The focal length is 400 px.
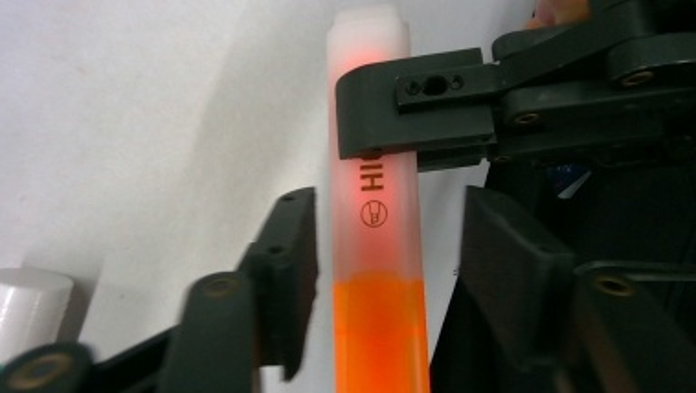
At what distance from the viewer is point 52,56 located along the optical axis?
156 millimetres

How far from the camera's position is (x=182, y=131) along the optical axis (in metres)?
0.168

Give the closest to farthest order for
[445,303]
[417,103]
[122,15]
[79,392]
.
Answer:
[79,392] → [417,103] → [122,15] → [445,303]

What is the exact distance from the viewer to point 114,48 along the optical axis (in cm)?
16.1

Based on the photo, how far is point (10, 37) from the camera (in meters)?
0.153

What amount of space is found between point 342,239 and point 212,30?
12.5cm

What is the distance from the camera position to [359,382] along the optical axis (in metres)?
0.101

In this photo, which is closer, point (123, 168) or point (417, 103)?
point (417, 103)

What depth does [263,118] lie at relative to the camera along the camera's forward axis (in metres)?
0.175

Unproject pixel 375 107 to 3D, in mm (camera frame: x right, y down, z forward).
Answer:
(6, -19, 83)

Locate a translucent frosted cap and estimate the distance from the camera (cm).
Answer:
[373,247], 9.6 cm

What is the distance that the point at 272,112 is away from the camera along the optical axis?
17.6 centimetres

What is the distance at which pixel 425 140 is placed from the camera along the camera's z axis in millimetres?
81

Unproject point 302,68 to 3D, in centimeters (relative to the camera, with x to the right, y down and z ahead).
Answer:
(-2.1, -5.7, 17.9)

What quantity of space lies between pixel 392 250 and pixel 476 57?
4.9 centimetres

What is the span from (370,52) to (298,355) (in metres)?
0.068

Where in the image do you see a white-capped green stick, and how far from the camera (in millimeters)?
(10,314), 133 millimeters

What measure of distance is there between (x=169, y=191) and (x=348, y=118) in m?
0.110

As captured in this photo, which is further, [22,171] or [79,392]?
[22,171]
